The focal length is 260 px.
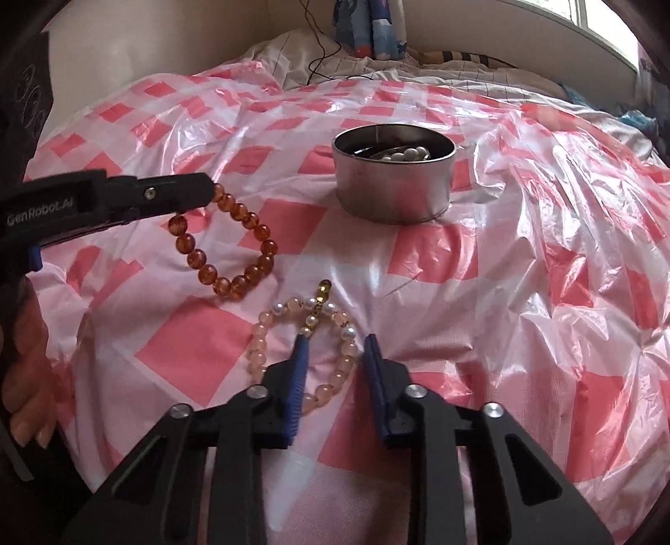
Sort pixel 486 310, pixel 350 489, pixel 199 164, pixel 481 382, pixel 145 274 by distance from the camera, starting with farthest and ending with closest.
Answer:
pixel 199 164 → pixel 145 274 → pixel 486 310 → pixel 481 382 → pixel 350 489

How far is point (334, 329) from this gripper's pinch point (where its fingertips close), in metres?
0.01

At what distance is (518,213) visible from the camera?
15.1cm

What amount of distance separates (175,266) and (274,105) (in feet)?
1.35

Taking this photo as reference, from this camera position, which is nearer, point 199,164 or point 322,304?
point 322,304

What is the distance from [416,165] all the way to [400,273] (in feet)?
0.23

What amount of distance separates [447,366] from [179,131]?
45.0cm

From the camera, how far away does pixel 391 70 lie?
59.7cm

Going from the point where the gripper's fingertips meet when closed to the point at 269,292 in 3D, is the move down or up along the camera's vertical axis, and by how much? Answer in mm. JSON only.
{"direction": "up", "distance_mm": 30}

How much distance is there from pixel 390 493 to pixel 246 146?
1.203 feet

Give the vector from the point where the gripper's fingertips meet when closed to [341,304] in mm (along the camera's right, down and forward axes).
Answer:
(2, -24, 5)

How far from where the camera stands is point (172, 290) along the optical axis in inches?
5.84

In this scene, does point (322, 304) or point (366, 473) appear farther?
point (322, 304)

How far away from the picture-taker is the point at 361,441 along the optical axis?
85mm

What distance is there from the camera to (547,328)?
0.10 meters

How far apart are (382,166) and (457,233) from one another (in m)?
0.07

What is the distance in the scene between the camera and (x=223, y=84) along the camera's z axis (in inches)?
16.66

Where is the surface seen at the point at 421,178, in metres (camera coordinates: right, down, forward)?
(0.055, -0.067, 0.153)

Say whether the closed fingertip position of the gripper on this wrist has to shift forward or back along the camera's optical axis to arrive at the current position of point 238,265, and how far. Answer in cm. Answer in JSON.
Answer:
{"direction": "forward", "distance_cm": 3.5}

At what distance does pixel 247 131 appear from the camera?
1.053ft

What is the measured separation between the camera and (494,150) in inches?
8.98

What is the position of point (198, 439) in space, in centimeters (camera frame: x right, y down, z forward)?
(-4.3, 4.9, 6.1)

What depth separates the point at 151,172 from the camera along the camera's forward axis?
10.42 inches

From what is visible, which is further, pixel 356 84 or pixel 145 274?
pixel 356 84

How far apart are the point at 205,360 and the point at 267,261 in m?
0.07

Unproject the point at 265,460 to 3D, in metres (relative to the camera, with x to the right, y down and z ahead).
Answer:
(-0.028, 0.072, 0.083)

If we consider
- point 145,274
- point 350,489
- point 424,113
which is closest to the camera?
point 350,489
